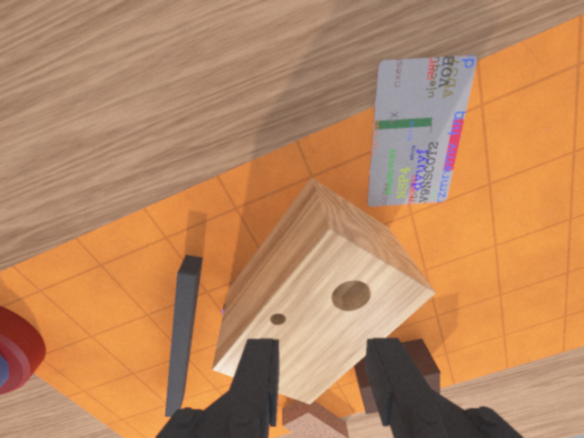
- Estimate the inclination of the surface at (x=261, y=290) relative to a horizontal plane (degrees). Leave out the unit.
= 90
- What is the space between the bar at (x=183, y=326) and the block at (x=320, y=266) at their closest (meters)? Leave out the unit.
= 0.022
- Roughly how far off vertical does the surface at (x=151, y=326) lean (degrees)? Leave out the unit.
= 90
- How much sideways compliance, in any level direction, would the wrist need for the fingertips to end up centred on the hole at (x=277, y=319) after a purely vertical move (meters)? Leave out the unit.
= 0.025
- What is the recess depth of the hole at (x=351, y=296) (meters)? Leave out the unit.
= 0.010
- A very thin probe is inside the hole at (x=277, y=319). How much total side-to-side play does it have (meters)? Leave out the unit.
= 0.008
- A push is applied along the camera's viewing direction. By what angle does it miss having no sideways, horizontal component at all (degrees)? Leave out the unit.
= 28
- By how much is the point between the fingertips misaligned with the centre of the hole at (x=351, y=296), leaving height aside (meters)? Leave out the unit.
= 0.021
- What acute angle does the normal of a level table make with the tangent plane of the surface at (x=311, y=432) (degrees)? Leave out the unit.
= 90
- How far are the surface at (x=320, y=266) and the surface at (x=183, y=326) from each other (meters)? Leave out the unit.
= 0.130
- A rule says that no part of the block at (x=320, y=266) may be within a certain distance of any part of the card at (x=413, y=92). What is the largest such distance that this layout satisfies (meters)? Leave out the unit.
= 0.005
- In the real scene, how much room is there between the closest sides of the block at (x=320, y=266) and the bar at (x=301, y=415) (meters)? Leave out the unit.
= 0.100
